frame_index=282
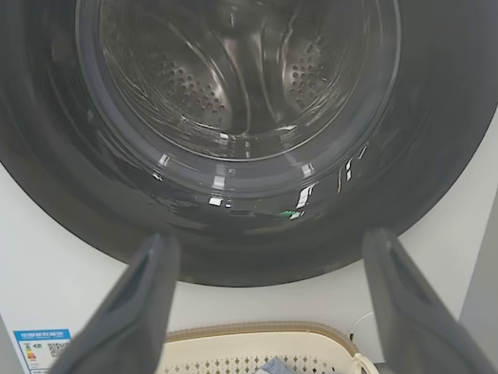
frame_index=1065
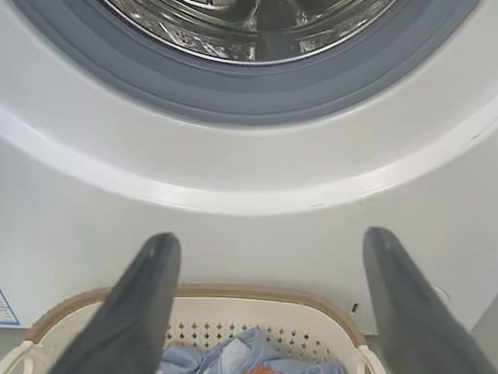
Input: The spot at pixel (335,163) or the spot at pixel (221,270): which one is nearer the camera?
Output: the spot at pixel (335,163)
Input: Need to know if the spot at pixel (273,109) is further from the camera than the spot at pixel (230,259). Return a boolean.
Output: false
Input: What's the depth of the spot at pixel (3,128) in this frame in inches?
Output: 13.1 inches
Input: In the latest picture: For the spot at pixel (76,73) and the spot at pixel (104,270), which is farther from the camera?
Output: the spot at pixel (104,270)
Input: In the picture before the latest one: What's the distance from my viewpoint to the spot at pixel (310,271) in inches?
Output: 20.0 inches
